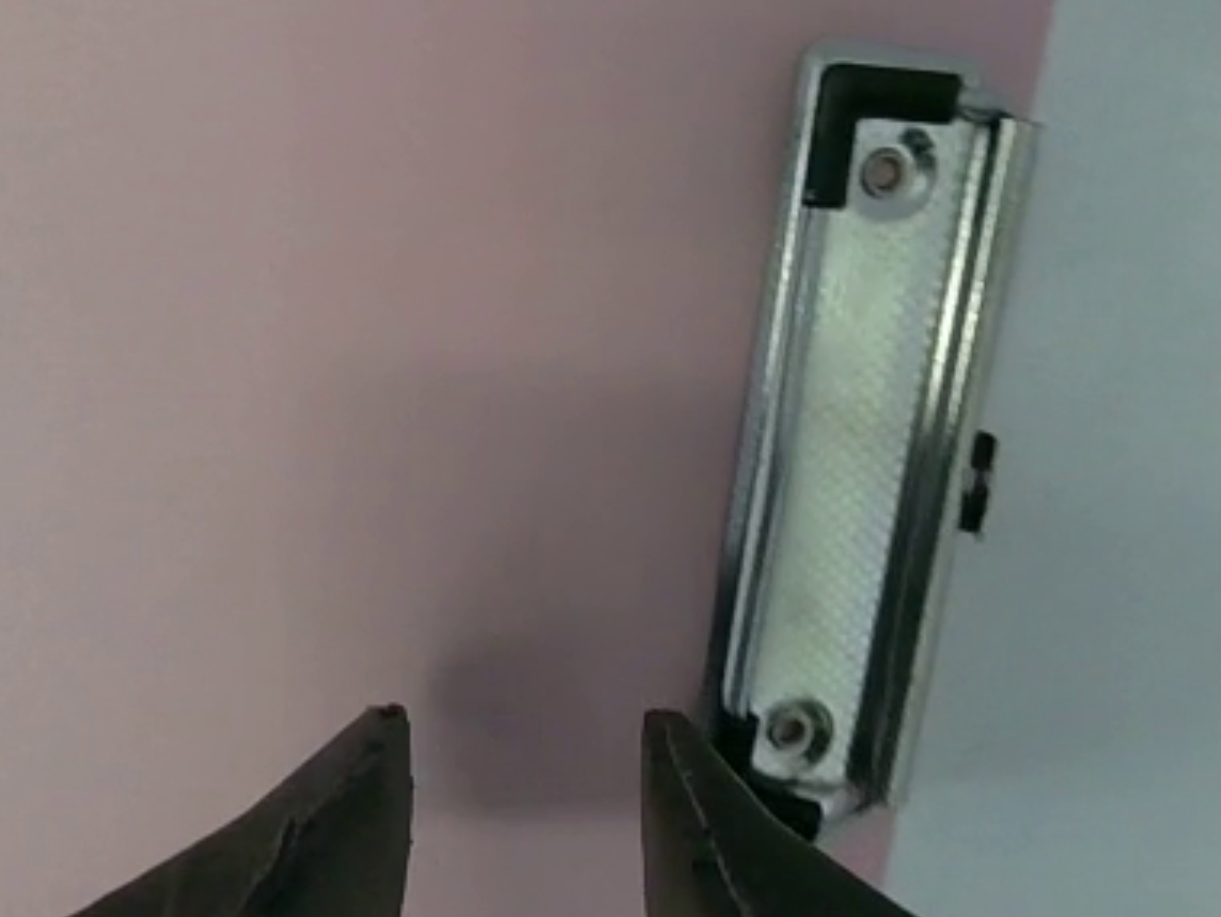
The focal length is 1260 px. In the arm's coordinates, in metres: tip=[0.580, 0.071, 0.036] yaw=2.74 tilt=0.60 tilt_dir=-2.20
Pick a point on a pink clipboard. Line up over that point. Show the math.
Pink clipboard: at (155, 232)
Where the gripper would land: (509, 695)
Gap right in the picture ~ -0.038 m
Gap up in the picture ~ 0.058 m
Picture right, in the arm's axes = (cos(yaw), sin(yaw)) = (cos(2.74), sin(2.74)) = (-0.920, 0.391)
Picture up, in the arm's axes = (-sin(yaw), cos(yaw)) = (-0.391, -0.920)
Move = gap right * picture right + gap up * picture up = -0.038 * (-0.920, 0.391) + 0.058 * (-0.391, -0.920) = (0.012, -0.068) m
New position = tip + move = (0.580, 0.071) + (0.012, -0.068) = (0.592, 0.003) m
Distance to move = sqrt(0.012**2 + (-0.068)**2) = 0.069 m
Lined up to begin with (within 0.02 m)? 0.069 >= 0.02, so no
